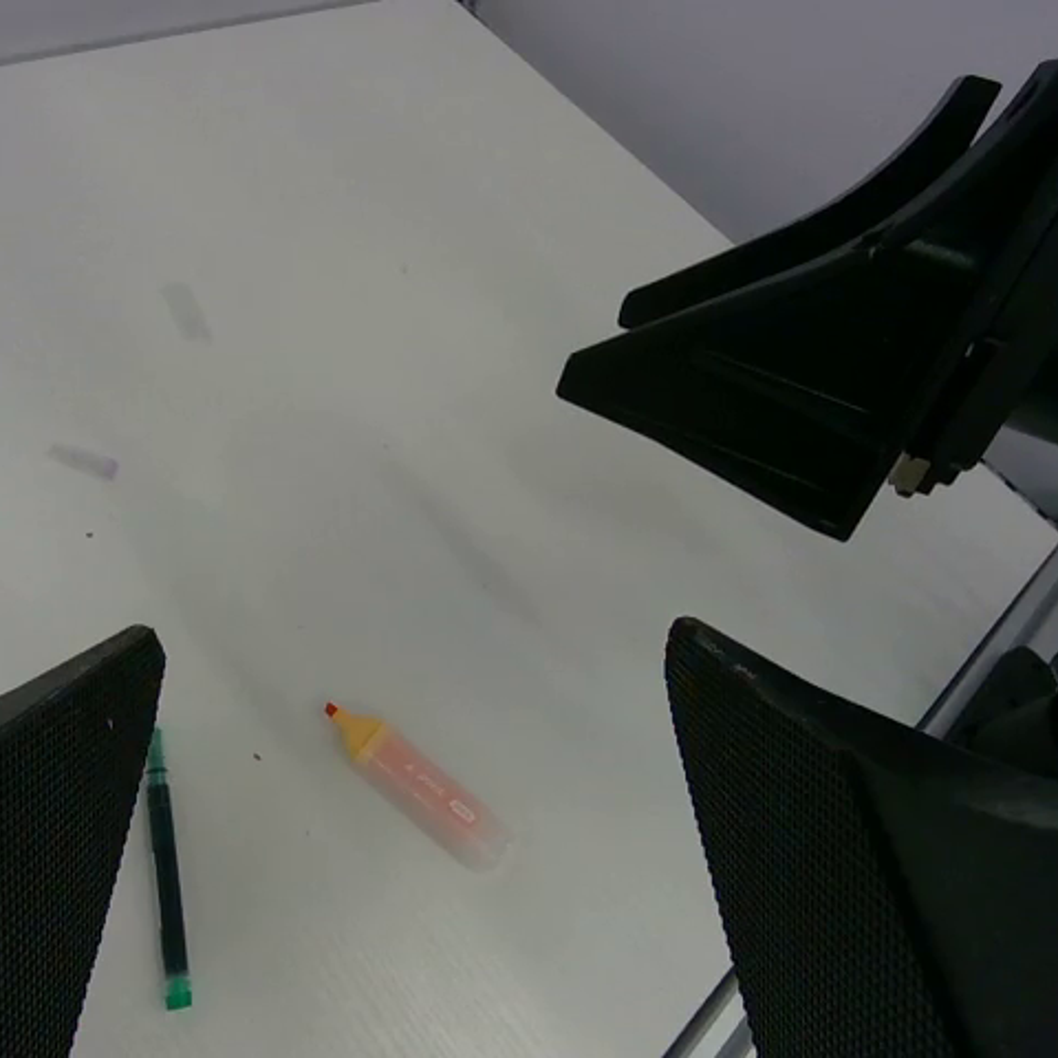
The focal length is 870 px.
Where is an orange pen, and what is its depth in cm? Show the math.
Location: (391, 761)
Edge pixels: (326, 708), (501, 857)
Apparent size = sqrt((501 - 326)^2 + (857 - 708)^2) = 230 px
Physical size ≈ 10.3 cm
Depth = focal length * physical size / apparent size = 870 * 10.3 / 230 = 39.0 cm
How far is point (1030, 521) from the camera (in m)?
0.624
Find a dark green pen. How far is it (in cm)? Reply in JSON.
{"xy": [162, 810], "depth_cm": 36.0}
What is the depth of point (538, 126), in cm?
72.6
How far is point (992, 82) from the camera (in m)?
0.238
